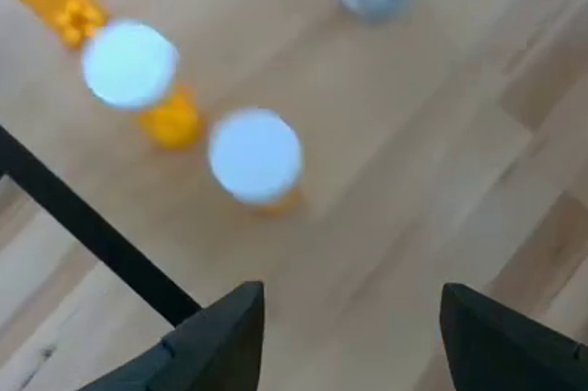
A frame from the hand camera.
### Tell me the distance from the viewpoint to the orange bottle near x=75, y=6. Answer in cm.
roughly 18.5 centimeters

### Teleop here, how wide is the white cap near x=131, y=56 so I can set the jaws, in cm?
roughly 2.7 centimeters

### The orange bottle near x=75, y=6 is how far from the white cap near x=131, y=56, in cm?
roughly 6.8 centimeters

